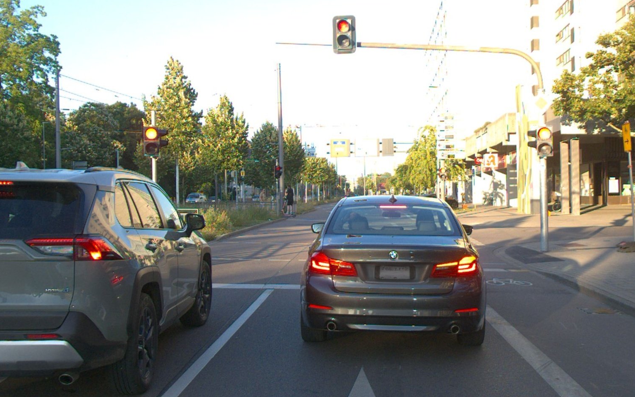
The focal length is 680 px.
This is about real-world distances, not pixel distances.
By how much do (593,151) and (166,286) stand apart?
162ft

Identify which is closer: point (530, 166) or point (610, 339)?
point (610, 339)

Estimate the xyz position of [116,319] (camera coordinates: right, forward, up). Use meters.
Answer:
(-1.35, 4.65, -0.78)

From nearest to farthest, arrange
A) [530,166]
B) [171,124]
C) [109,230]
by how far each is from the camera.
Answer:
[109,230] → [171,124] → [530,166]

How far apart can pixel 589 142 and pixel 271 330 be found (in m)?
45.7

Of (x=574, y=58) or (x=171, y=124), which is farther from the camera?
(x=574, y=58)

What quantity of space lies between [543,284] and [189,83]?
1970 centimetres

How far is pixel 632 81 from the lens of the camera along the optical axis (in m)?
34.1

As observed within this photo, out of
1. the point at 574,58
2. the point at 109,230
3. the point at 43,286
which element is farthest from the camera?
the point at 574,58

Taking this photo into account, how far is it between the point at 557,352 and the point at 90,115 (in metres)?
77.5

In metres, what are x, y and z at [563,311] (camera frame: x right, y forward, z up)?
(3.27, 8.95, -1.43)

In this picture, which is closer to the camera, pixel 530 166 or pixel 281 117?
pixel 530 166

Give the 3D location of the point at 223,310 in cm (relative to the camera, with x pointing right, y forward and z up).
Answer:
(-123, 896, -140)

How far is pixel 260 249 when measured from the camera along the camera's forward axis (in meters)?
18.3

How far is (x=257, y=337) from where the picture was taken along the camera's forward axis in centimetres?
722

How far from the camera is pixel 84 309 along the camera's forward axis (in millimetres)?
4397

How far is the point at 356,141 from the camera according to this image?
76485 millimetres

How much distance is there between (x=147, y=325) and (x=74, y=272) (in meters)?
1.09

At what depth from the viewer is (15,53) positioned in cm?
6539

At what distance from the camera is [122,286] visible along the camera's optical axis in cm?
468

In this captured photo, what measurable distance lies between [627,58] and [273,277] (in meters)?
28.2

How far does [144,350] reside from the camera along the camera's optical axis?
500 centimetres

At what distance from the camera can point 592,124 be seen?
122 ft
